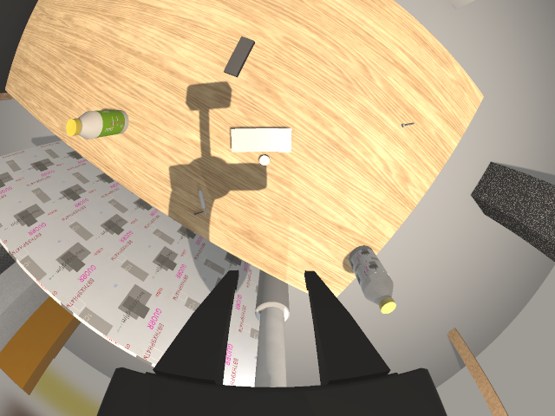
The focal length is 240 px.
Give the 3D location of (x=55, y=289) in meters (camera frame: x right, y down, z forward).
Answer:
(-0.560, 0.207, 0.385)

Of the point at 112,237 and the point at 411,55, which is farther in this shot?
the point at 112,237

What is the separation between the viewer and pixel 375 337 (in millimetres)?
1924

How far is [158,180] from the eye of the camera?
46.5 cm

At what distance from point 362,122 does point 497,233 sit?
2.239 meters

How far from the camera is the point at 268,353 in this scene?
1.371 ft

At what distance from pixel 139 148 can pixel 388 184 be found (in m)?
0.540

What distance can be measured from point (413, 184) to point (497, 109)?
5.640 ft

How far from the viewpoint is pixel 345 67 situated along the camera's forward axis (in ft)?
1.261

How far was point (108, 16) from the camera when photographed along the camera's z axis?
319mm

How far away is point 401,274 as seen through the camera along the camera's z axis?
5.401 ft

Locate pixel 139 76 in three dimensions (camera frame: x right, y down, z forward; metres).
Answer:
(-0.290, -0.275, 0.383)

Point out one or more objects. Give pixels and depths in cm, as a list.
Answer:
- block (261, 139): 39.8 cm
- bottle (373, 278): 41.0 cm
- plug (202, 201): 47.2 cm
- cap (264, 159): 43.5 cm

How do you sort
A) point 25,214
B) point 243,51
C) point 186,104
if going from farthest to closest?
point 25,214 > point 186,104 > point 243,51

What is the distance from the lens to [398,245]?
1552 mm

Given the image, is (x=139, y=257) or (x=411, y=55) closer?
(x=411, y=55)

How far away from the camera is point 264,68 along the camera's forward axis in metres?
0.389

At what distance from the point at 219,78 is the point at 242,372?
730mm
